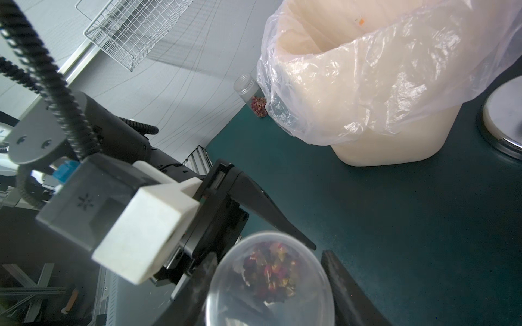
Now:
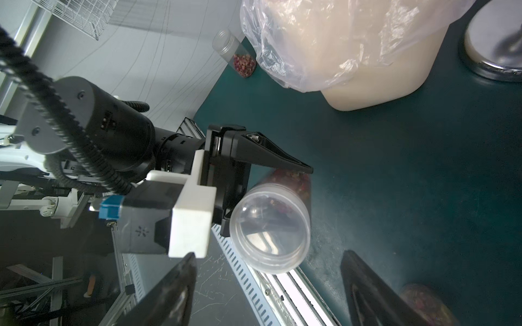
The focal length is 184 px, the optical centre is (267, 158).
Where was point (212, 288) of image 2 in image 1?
out of view
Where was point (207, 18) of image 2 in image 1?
[233, 63]
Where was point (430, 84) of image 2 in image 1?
[446, 153]
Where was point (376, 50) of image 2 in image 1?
[382, 118]
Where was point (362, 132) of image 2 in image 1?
[370, 191]
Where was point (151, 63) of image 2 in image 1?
[176, 94]
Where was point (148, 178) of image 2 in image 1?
moved
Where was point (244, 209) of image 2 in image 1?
moved
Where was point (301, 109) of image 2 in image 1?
[309, 157]
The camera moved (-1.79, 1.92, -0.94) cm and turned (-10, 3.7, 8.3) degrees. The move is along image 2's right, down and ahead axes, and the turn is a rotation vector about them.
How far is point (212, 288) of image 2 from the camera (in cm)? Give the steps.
In image 1: out of view, so can't triangulate
Depth by eye ≈ 46.1 cm
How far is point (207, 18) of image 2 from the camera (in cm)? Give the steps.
In image 1: (233, 63)
Lens distortion: small, but non-square pixels can throw off triangulation
Depth by eye ≈ 57.7 cm
